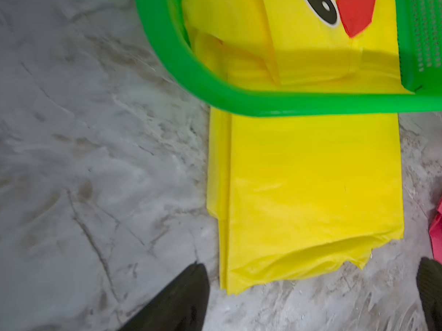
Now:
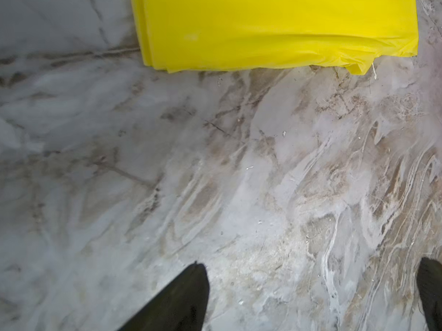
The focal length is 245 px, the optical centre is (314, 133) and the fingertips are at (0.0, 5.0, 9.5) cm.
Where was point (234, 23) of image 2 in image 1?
[279, 250]
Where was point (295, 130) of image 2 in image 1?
[310, 313]
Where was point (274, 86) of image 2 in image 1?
[299, 282]
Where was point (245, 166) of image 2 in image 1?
out of view
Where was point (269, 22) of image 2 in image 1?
[301, 245]
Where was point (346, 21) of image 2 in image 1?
[352, 231]
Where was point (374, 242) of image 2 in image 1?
out of view
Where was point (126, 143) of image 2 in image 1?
out of view
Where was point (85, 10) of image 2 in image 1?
[190, 258]
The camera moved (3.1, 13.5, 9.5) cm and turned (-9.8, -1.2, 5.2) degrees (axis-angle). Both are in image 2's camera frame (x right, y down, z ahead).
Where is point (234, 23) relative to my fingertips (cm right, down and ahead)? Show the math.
In image 1: (279, 250)
Lens distortion: small, but non-square pixels can throw off triangulation
Depth ≈ 15.8 cm
Right of the camera ≈ -5.2 cm
Down from the camera ≈ -6.6 cm
Offset = (right, down, depth) - fingertips = (-5.2, -6.6, 15.8) - (0.0, 5.0, 9.5) = (-5.2, -11.6, 6.3) cm
Is that point where the fingertips would close? no
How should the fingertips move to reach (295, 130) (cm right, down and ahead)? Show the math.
In image 1: (310, 313)
Lens distortion: small, but non-square pixels can throw off triangulation
Depth ≈ 19.4 cm
Right of the camera = (x - centre x) × depth / focal length = (295 - 314) × 19.4 / 245 = -1.5 cm
Down from the camera = (y - centre y) × depth / focal length = (130 - 133) × 19.4 / 245 = -0.2 cm
Offset = (right, down, depth) - fingertips = (-1.5, -0.2, 19.4) - (0.0, 5.0, 9.5) = (-1.5, -5.2, 9.9) cm
Is that point where the fingertips would close? no
